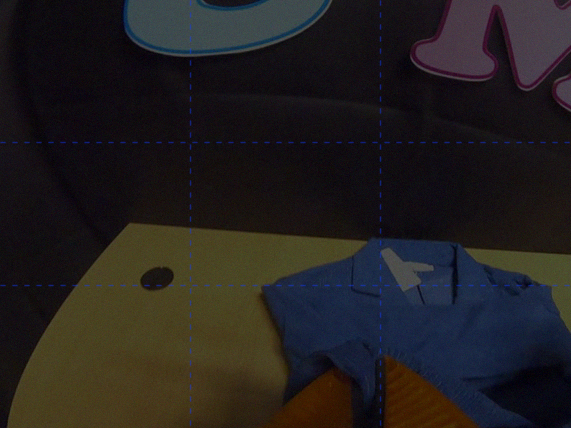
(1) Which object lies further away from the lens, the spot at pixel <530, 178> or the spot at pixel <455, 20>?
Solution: The spot at pixel <530, 178>.
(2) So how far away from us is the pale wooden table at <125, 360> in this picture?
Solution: 334 millimeters.
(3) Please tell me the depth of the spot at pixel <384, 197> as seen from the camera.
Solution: 466 millimeters.
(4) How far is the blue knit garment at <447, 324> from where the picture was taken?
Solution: 335 millimeters.
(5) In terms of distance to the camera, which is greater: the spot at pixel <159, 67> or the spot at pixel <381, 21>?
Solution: The spot at pixel <159, 67>.
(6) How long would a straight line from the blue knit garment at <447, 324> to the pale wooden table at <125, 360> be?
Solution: 414 millimeters.
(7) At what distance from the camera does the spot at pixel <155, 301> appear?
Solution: 428 millimeters.
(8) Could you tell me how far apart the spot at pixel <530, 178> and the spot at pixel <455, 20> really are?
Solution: 301 millimeters.
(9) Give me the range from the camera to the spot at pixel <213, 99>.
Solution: 401 millimeters.
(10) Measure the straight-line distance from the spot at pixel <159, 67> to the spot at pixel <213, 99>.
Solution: 102 millimeters.
